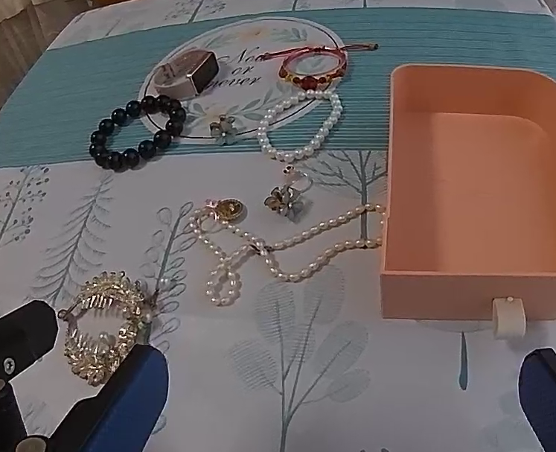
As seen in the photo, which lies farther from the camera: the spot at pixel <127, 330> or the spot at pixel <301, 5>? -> The spot at pixel <301, 5>
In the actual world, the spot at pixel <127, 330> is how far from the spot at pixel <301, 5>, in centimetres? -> 40.6 cm
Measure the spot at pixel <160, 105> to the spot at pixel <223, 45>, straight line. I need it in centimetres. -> 11.2 cm
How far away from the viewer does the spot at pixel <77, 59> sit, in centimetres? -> 52.9 cm
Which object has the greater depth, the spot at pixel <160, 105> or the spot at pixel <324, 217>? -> The spot at pixel <160, 105>
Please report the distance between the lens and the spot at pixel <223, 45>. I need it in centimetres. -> 46.3 cm
